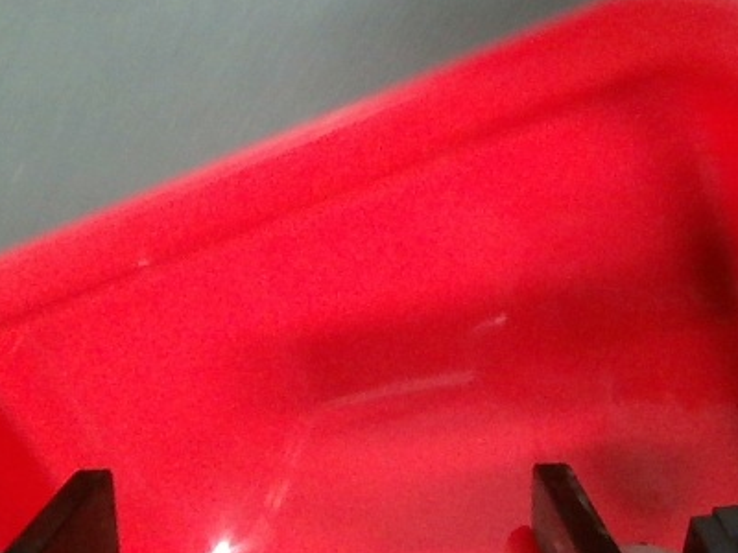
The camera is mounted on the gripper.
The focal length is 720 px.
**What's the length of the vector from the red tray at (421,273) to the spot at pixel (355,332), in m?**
0.026 m.

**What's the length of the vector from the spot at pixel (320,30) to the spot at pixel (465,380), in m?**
0.099 m.

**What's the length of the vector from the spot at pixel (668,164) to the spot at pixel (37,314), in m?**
0.177 m.

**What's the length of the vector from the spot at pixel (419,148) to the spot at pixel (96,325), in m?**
0.117 m.

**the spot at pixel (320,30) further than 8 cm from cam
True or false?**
True.

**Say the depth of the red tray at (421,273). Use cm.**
18.5 cm.

